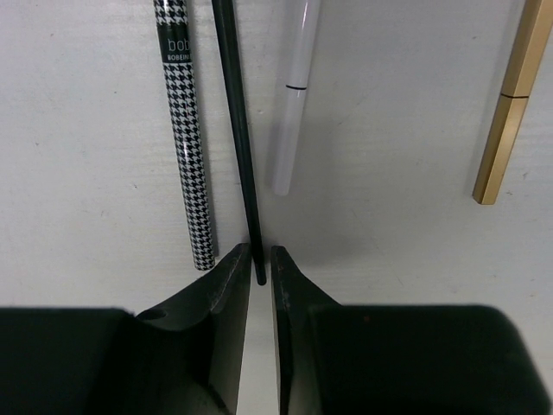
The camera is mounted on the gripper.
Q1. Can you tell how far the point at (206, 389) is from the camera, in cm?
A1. 6.6

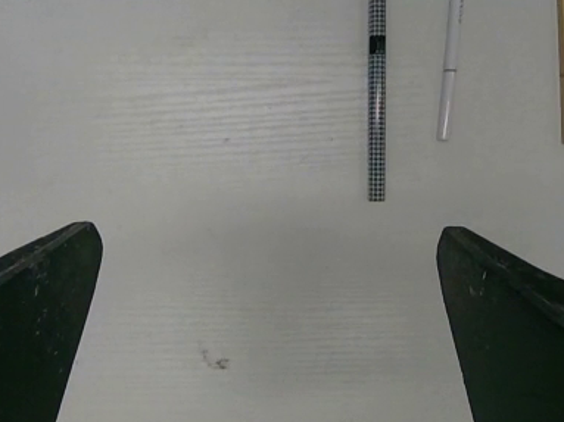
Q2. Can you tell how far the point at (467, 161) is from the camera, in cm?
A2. 32.8

